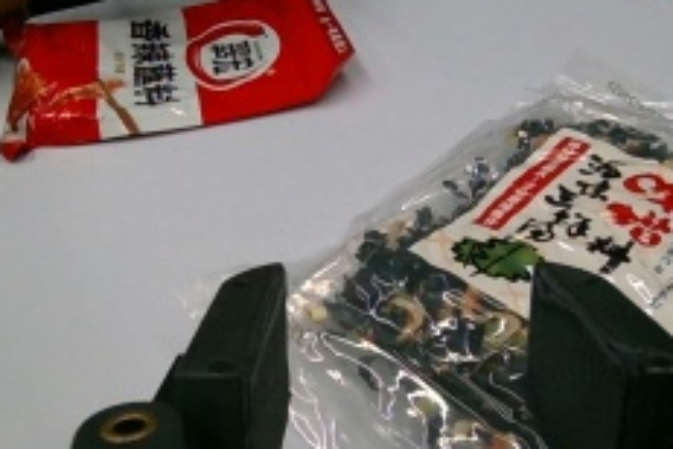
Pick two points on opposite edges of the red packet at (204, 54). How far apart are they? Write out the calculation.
Real size ≈ 20.6 cm
Endpoints: (13, 98), (339, 24)
Apparent size = √((339 − 13)² + (98 − 24)²) = 334 px
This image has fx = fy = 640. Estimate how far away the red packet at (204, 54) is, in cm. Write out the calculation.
Distance = focal length × real size ÷ apparent size = 640 × 20.6 ÷ 334 = 39.5 cm
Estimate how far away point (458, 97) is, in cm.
37.5
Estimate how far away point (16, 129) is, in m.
0.361
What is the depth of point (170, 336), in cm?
26.2
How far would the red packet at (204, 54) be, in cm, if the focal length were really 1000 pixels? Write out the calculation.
Distance = focal length × real size ÷ apparent size = 1000 × 20.6 ÷ 334 = 61.7 cm
